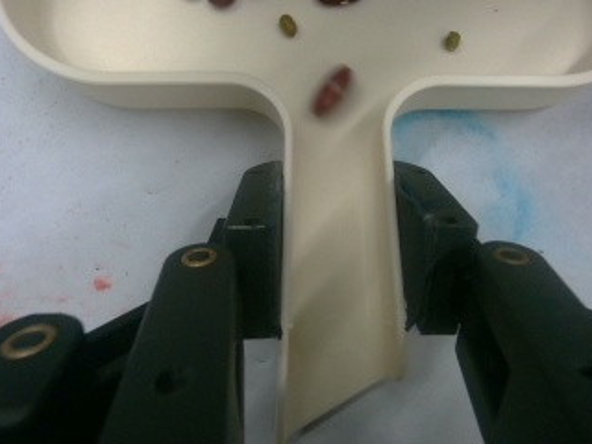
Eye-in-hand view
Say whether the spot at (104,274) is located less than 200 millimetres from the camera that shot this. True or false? True
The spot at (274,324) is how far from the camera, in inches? 3.2 inches
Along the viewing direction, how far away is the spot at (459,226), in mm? 73 millimetres
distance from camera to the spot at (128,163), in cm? 11.7 centimetres
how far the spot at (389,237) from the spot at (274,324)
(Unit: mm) 35 millimetres
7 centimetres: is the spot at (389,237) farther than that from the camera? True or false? True
